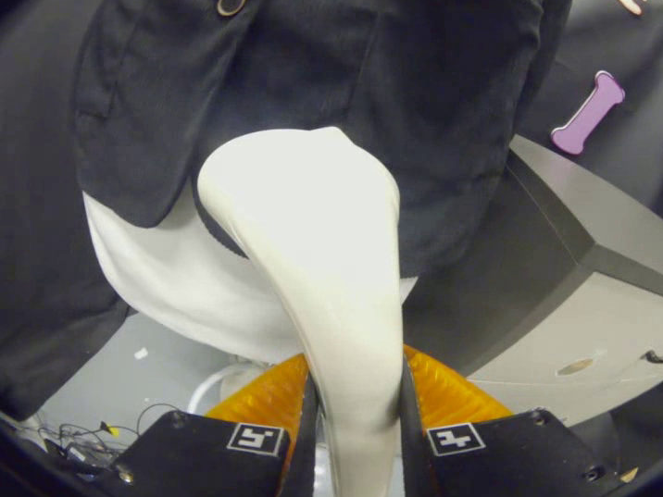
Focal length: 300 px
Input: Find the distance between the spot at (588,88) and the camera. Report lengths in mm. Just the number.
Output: 410
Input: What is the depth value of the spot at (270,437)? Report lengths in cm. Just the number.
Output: 6.5
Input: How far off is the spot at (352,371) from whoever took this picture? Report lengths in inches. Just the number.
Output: 4.2
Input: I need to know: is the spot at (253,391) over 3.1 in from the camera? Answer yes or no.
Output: Yes
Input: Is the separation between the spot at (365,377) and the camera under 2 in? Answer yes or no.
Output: No
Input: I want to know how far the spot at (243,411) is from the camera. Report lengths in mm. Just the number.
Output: 85
